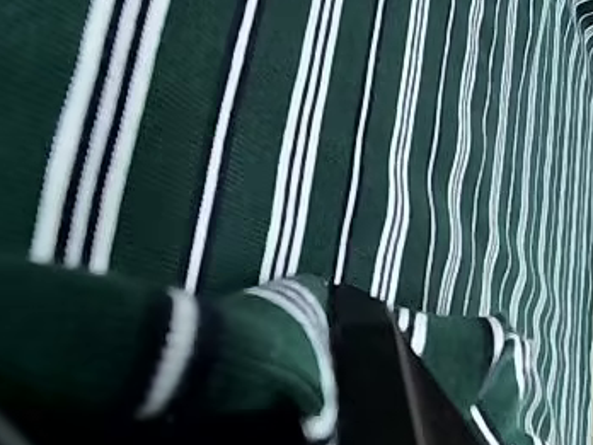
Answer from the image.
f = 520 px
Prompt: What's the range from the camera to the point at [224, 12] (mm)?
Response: Close to 103 millimetres.

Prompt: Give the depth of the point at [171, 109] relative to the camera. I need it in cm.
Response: Depth: 9.4 centimetres.

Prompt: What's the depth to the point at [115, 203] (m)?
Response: Depth: 0.086 metres.

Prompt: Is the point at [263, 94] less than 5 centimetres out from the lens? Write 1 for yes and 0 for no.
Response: 0

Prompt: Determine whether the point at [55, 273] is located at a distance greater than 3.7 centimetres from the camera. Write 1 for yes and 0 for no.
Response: 1

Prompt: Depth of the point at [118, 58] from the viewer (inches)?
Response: Estimated at 3.4 inches.

